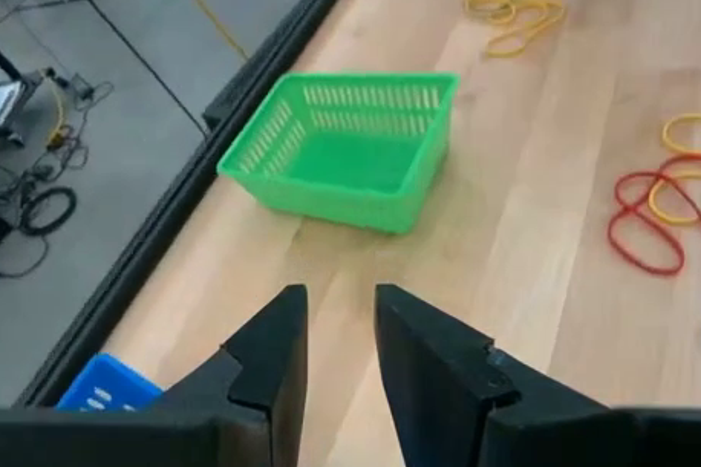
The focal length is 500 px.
In photo terms, if a rope tied to the blue basket at (110,389) is pulled rightwards, does the blue basket at (110,389) move away from the centre or toward the centre? Answer in JSON. -> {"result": "toward the centre"}
If a pan meant to centre the blue basket at (110,389) went the right way but far too far, which edge of the view would the blue basket at (110,389) drift toward, right or left? Answer in JSON. -> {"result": "right"}
